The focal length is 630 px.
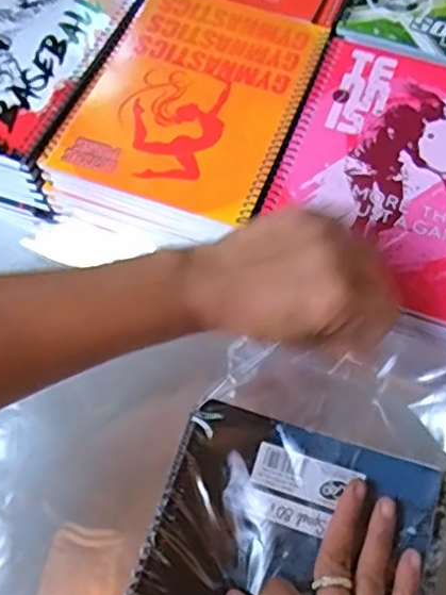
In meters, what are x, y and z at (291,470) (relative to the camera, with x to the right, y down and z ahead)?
(0.040, 0.101, 0.372)

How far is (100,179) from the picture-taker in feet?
1.404

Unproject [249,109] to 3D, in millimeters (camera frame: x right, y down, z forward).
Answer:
(19, -137, 449)

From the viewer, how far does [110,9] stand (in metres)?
0.498

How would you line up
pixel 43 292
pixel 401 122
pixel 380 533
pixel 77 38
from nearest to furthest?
pixel 43 292, pixel 380 533, pixel 401 122, pixel 77 38

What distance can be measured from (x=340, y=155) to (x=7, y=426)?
0.981 ft

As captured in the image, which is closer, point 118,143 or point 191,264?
point 191,264

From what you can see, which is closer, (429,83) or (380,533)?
(380,533)

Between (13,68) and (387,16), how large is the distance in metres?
0.295

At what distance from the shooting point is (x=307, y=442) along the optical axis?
37.7cm

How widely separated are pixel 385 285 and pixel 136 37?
0.292 meters

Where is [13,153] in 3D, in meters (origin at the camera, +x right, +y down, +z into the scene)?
(-0.145, -0.100, 0.434)

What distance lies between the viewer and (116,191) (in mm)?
424

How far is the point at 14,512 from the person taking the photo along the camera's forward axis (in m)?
0.427

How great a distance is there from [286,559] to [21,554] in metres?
0.175

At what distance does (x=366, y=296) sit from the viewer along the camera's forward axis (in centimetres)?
32.0

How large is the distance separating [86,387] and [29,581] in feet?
0.423

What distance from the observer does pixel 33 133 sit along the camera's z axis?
1.465ft

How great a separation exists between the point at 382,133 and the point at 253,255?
16.9 centimetres

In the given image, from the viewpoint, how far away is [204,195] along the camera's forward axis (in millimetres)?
416

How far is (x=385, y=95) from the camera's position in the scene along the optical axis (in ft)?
1.446

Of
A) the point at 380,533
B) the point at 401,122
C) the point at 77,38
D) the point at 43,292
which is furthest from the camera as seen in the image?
the point at 77,38

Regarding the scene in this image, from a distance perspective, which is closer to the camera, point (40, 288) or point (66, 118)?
point (40, 288)
